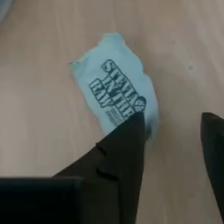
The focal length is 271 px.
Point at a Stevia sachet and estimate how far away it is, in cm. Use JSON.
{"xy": [116, 94], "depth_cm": 12.7}
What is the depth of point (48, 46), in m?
0.15
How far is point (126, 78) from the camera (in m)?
0.13
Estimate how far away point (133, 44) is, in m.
0.14
